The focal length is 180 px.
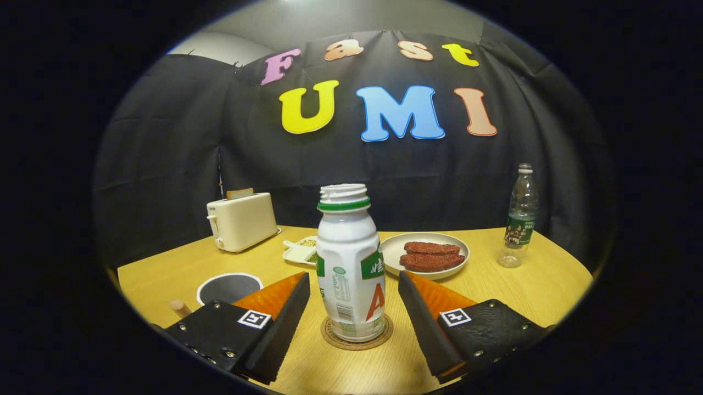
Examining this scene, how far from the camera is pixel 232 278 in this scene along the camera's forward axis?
16.0cm

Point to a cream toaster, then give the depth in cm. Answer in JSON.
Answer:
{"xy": [241, 221], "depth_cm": 49.4}

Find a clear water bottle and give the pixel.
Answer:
(519, 216)

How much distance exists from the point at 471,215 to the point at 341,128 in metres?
0.734

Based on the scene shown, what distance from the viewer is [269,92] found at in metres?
0.803

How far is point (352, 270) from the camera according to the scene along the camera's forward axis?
11.9 cm

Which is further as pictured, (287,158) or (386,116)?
(287,158)

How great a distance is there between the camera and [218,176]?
3.226 ft

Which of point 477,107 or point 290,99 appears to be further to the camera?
point 290,99

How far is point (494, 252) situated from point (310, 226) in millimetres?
802

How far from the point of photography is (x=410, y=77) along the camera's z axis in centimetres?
60.3

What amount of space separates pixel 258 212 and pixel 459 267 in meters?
0.628

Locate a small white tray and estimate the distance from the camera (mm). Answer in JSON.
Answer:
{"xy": [301, 250], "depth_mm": 453}

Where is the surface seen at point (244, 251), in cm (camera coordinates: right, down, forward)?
(-37.7, 18.3, 50.5)

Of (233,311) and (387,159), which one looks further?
(387,159)

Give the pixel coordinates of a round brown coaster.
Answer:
(357, 346)

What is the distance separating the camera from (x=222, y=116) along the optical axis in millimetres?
915

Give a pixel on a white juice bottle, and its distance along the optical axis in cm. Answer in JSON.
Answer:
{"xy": [349, 263], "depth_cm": 11.9}

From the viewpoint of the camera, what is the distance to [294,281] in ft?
0.417

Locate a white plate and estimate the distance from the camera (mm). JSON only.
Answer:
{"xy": [395, 249], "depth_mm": 395}

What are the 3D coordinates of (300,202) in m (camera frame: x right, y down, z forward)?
(-0.281, -0.013, 0.878)

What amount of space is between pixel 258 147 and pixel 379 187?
0.739 meters

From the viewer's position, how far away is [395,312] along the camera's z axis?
207 millimetres
